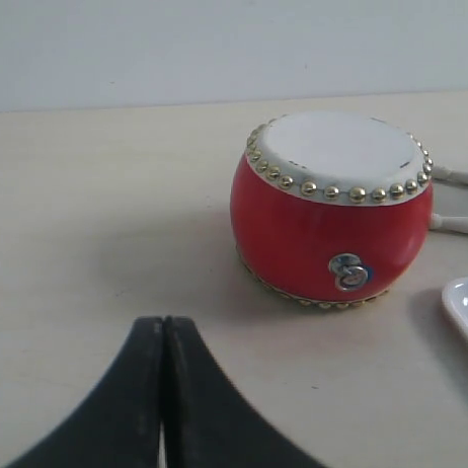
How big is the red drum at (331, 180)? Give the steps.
True size ≈ 13.8 cm
Edge pixels: (331, 112), (331, 306)
Apparent size = 306 - 112 = 194 px
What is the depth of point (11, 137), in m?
0.576
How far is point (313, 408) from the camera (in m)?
0.291
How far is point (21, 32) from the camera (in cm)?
57.6
